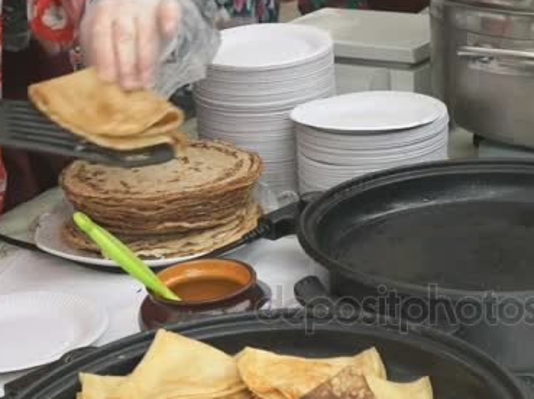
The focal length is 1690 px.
Say how far the crepe on plate near <168, 201> is from the small ceramic bowl near <203, 292>. (in feet) Digits only.

0.4

Say how far the white plate near <75, 255> is from the black frying pan near <504, 255>. (in feet) Digits only.

1.5

Estimate the camera's range to the black frying pan near <504, 255>. (in feet) Digits only.

5.4

Tell me the distance from the viewpoint to the small ceramic bowl. (in feet) Digits only.

5.3

Which would need a longer box to fit in, the crepe on plate near <168, 201> or the small ceramic bowl?

crepe on plate

